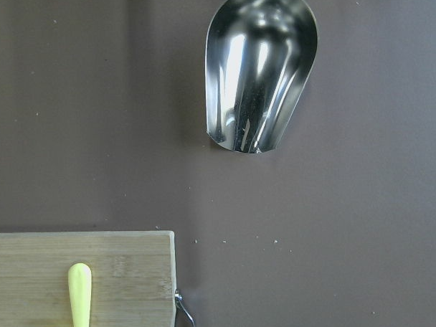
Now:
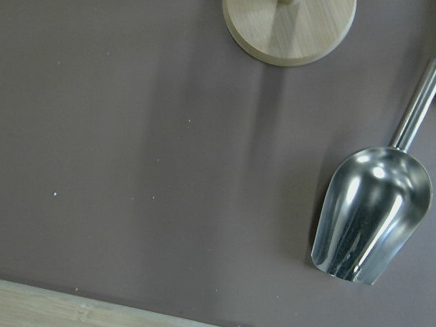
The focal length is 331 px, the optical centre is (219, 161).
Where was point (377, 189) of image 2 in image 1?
[263, 43]
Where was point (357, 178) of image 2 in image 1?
[239, 36]
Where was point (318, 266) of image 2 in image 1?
[221, 144]
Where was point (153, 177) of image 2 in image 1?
[32, 92]
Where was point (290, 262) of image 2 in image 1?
[195, 149]
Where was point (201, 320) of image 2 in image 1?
[117, 228]
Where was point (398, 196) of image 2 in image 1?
[285, 43]
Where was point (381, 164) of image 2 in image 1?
[260, 11]
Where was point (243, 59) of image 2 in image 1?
out of view
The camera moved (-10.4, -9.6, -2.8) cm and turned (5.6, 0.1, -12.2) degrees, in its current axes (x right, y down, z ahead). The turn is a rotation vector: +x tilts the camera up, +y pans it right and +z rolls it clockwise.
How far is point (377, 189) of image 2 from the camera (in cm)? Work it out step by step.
In image 1: (263, 43)
Lens distortion: small
With the camera's turn undone = (263, 43) rotated by (-5.6, -0.1, 12.2) degrees = (281, 90)
Shift in y = 90 - 189 = -99 px
Pixels from centre = 90 - 161 = -71 px
Depth = (focal length * move down - pixels from centre * move ahead) / shift = (331 * (-9.6) - (-71) * (-2.8)) / (-99) = (-3177.6 - 198.8) / (-99) = -3376.4 / (-99) = 34.1 cm
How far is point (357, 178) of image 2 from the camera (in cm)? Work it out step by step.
In image 1: (239, 36)
Lens distortion: small
With the camera's turn undone = (239, 36) rotated by (-5.6, -0.1, 12.2) degrees = (260, 78)
Shift in y = 78 - 178 = -100 px
Pixels from centre = 78 - 161 = -83 px
Depth = (focal length * move down - pixels from centre * move ahead) / shift = (331 * (-9.6) - (-83) * (-2.8)) / (-100) = (-3177.6 - 232.4) / (-100) = -3410 / (-100) = 34.1 cm
